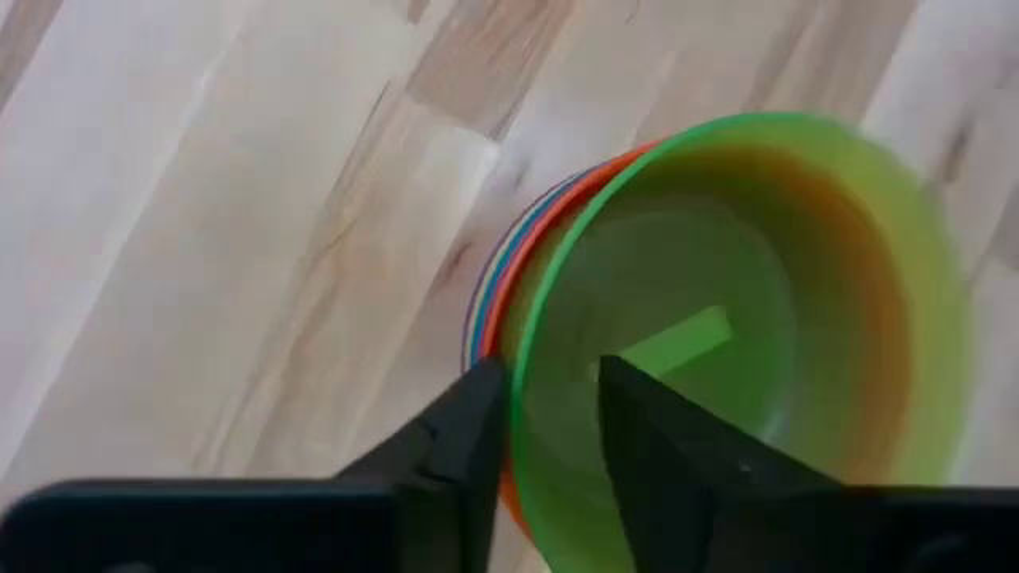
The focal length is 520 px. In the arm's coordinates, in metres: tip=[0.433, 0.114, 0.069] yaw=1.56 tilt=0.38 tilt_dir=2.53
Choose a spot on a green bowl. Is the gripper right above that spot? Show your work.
Green bowl: at (749, 303)
Going straight down, the gripper lands at: (525, 357)
Gap right in the image ≈ 0.069 m
Gap up in the image ≈ 0.014 m
Image right, in the arm's axes = (cos(yaw), sin(yaw)) = (cos(1.56), sin(1.56)) = (0.011, 1.000)
Image up, in the arm's axes = (-sin(yaw), cos(yaw)) = (-1.000, 0.011)
Move = gap right × image right + gap up × image up = 0.069 × (0.011, 1.000) + 0.014 × (-1.000, 0.011) = (-0.013, 0.069) m
Target = tip + move = (0.433, 0.114) + (-0.013, 0.069) = (0.420, 0.183) m
Length of the move = √((-0.013)² + 0.069²) = 0.070 m
Lined up (within 0.02 m)? 0.070 ≥ 0.02, so no
